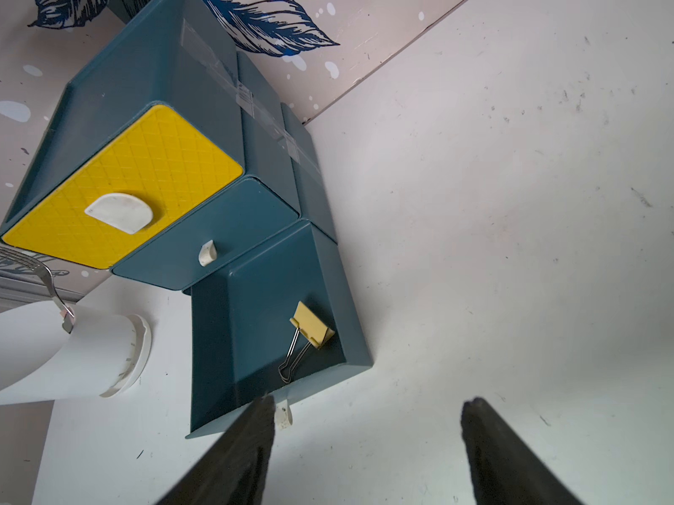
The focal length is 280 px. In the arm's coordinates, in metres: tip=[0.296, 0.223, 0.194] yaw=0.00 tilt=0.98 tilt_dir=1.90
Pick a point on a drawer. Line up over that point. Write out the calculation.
Drawer: at (239, 218)
Spot straight below the gripper: (459, 402)
Gap right in the picture ≈ -0.166 m
Gap up in the picture ≈ 0.146 m
Picture right, in the arm's axes = (cos(yaw), sin(yaw)) = (cos(0.00), sin(0.00)) = (1.000, 0.000)
Picture up, in the arm's axes = (-sin(yaw), cos(yaw)) = (0.000, 1.000)
Move = gap right × picture right + gap up × picture up = -0.166 × (1.000, 0.000) + 0.146 × (0.000, 1.000) = (-0.166, 0.146) m
Target = tip + move = (0.296, 0.223) + (-0.166, 0.146) = (0.130, 0.369) m
Distance to move = √((-0.166)² + 0.146²) = 0.221 m
Lined up already (within 0.02 m)? 0.221 ≥ 0.02, so no
